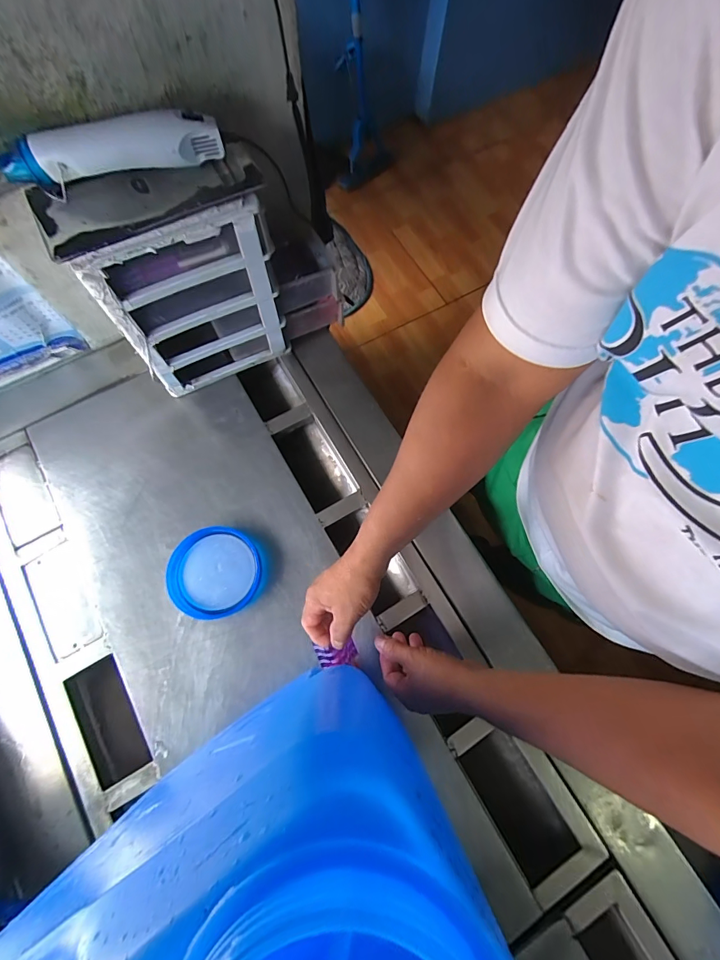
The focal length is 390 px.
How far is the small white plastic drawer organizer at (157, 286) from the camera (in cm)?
54.8
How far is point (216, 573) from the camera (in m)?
0.55
